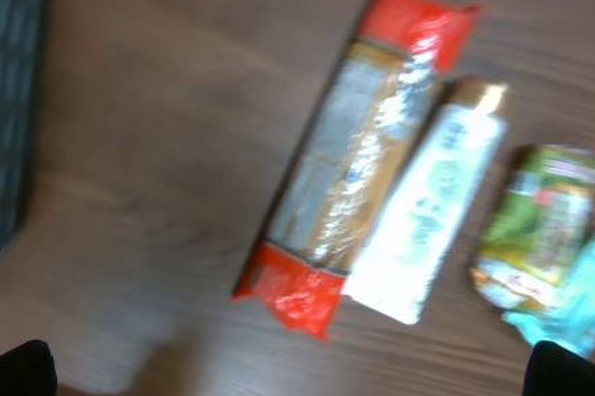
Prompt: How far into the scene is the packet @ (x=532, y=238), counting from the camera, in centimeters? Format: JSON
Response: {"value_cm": 36.8}

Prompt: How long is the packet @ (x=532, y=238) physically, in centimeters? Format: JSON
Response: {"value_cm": 14.3}

